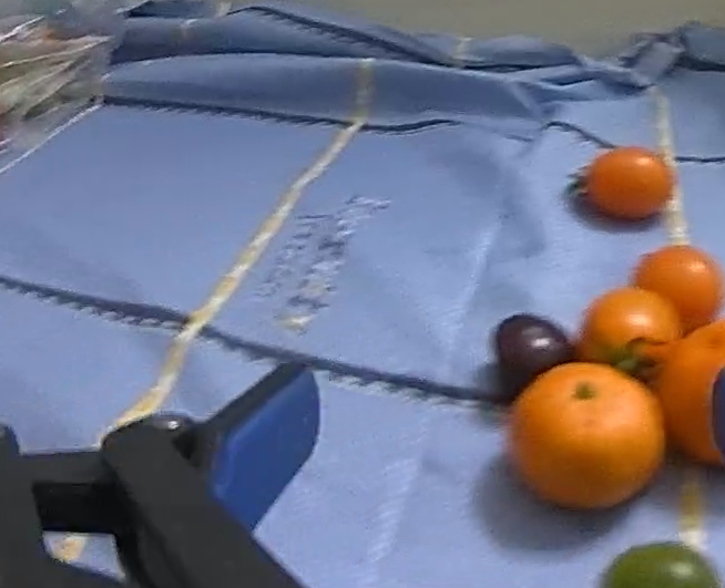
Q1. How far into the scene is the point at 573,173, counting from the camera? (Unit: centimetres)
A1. approximately 32.3 centimetres

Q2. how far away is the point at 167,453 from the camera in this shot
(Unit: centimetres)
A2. approximately 9.9 centimetres

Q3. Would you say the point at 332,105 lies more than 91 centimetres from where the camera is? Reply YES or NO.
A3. NO

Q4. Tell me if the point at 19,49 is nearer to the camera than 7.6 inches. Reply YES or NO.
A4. NO

